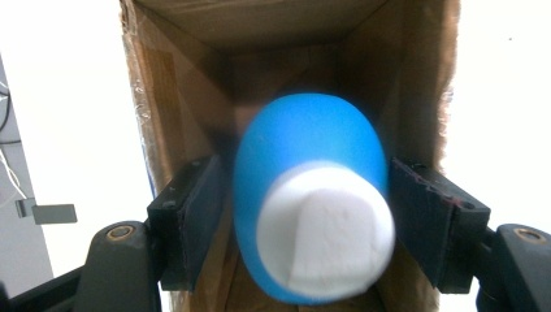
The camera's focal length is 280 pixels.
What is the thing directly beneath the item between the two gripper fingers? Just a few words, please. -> An open cardboard box
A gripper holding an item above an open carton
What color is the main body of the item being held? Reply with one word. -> Blue
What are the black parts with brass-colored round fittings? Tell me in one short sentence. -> They are parts of the gripper that is holding the item.
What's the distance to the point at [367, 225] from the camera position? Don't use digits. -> Seven centimetres
